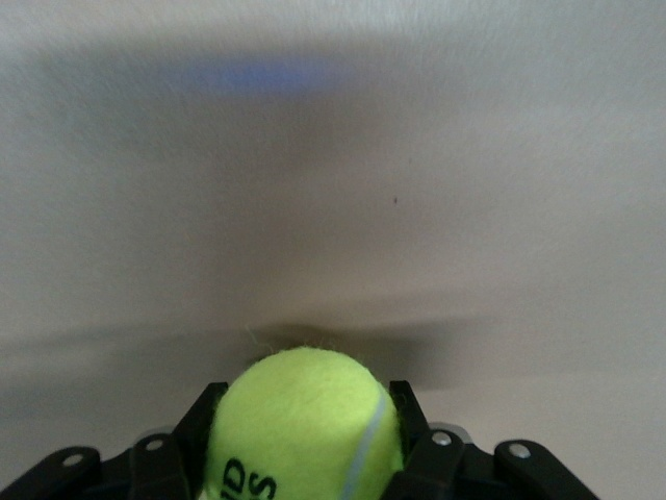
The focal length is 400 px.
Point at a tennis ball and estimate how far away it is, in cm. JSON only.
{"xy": [306, 427], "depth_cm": 11.0}
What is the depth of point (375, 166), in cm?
12.4
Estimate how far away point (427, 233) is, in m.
0.135
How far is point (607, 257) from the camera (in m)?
0.140
